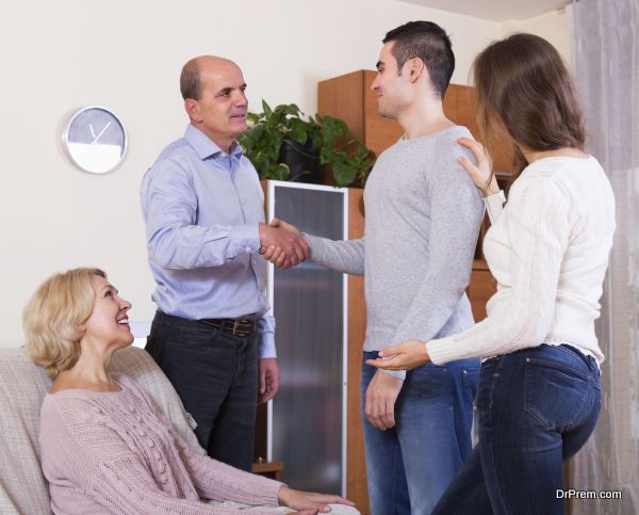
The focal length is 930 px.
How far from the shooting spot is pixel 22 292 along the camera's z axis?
12.6ft

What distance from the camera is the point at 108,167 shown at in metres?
4.09

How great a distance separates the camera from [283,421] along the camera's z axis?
410cm

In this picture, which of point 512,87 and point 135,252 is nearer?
point 512,87

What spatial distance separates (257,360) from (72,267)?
156 cm

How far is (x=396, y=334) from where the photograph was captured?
79.7 inches

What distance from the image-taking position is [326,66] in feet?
15.6

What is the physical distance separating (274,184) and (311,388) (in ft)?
3.04

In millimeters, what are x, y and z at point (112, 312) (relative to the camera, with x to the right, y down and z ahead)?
(-509, 136, 2283)

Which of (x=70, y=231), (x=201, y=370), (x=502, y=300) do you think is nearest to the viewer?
(x=502, y=300)

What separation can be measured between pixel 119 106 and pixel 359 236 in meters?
1.23

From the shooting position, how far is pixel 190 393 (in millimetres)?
2541

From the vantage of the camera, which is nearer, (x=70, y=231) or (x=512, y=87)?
(x=512, y=87)

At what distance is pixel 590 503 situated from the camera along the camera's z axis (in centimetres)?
451

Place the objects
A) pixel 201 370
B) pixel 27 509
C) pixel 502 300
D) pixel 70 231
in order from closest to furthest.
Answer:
pixel 502 300 → pixel 27 509 → pixel 201 370 → pixel 70 231

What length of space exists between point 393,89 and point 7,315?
88.1 inches

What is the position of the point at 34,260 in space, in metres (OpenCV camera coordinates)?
(-1.19, 0.01, 3.88)

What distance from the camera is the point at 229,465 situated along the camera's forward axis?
2508 millimetres

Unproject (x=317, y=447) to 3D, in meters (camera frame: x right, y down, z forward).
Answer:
(-0.01, 0.85, 4.18)

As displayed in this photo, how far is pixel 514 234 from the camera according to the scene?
1634 mm

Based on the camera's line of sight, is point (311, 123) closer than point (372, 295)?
No

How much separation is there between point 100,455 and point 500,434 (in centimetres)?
89

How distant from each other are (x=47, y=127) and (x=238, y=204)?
1.62 metres
